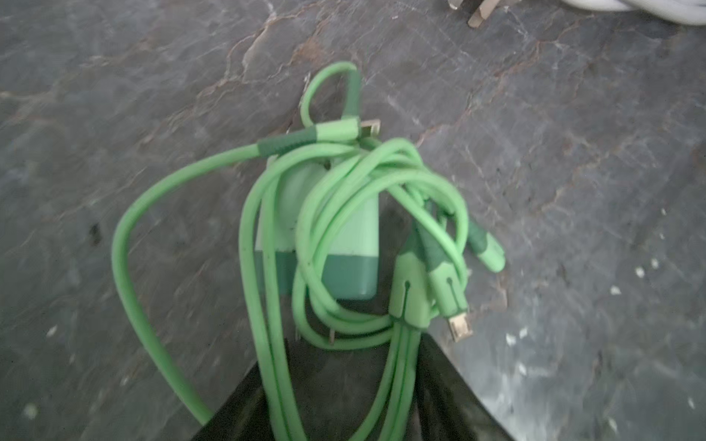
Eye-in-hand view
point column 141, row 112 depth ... 119 millimetres
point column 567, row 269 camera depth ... 105 millimetres
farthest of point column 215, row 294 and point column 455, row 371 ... Point column 215, row 294
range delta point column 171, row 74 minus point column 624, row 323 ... 21 millimetres
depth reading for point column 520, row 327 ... 102 millimetres
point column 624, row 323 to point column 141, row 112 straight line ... 229 millimetres
